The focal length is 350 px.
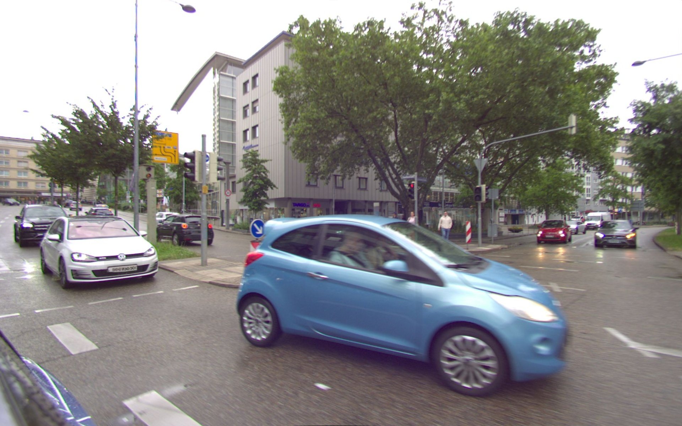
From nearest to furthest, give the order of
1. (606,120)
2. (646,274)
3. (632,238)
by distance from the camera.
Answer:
1. (646,274)
2. (632,238)
3. (606,120)

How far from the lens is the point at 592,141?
83.1 feet

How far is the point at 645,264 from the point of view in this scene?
434 inches

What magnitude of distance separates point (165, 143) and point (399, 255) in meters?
28.4

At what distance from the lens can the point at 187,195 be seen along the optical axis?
42.8 meters

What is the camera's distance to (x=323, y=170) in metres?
34.5

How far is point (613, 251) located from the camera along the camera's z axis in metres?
14.9

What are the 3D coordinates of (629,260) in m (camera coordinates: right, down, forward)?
(9.89, 1.59, 11.92)

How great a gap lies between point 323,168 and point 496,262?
31177mm

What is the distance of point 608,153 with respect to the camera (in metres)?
28.3

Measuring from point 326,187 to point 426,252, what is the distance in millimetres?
38157

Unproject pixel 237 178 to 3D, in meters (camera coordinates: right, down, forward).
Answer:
(-13.17, -4.32, 47.56)

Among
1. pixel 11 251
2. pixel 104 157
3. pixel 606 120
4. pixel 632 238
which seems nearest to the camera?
pixel 11 251

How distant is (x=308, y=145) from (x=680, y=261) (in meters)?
17.8

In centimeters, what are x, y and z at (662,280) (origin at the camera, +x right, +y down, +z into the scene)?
(738, 150, 801)

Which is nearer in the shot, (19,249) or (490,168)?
(19,249)

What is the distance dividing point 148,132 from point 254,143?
2670cm

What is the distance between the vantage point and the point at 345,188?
43.7m

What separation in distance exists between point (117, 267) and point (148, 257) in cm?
70

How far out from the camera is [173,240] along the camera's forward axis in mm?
12563

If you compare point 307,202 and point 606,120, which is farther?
point 307,202

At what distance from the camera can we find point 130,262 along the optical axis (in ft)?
24.8

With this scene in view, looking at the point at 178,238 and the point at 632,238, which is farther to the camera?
the point at 632,238
